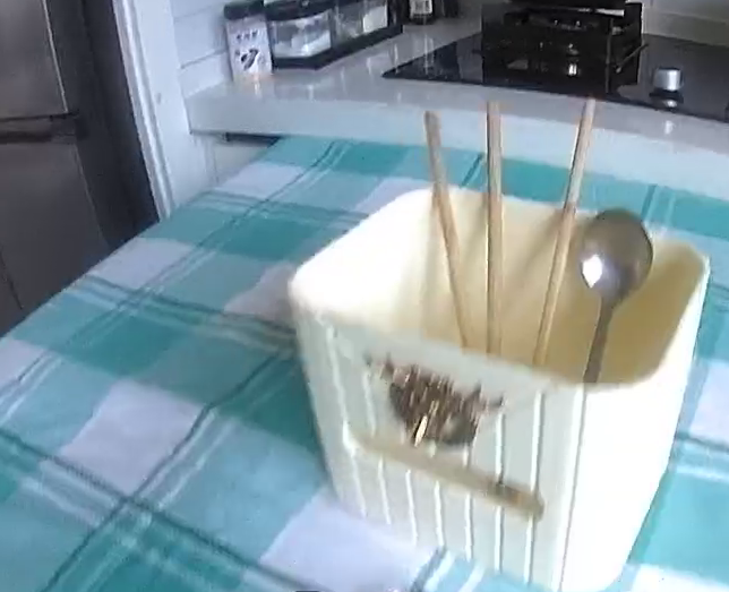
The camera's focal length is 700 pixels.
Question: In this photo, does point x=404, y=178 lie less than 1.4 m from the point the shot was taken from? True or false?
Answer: true

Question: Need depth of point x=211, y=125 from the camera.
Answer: 0.906 m

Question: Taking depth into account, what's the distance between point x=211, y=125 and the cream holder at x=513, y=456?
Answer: 0.760 m

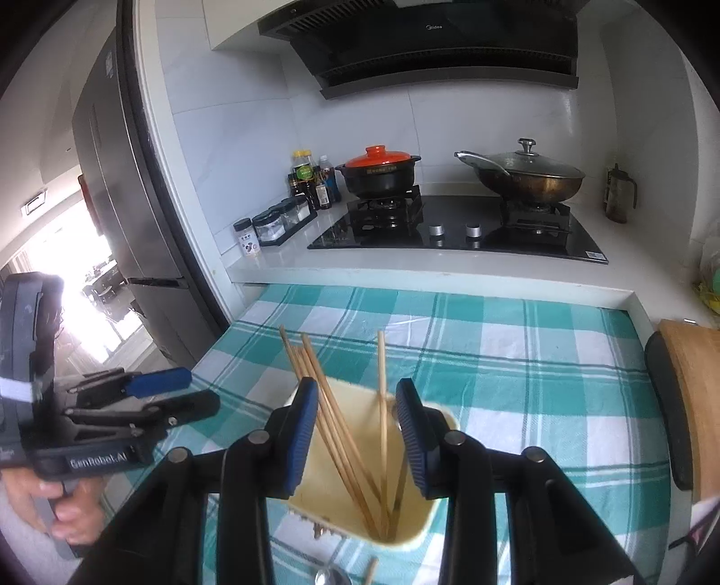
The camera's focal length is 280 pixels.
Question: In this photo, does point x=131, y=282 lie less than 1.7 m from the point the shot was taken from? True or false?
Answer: true

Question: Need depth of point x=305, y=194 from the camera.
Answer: 0.985 m

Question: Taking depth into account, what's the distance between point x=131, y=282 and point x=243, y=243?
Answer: 0.986 m

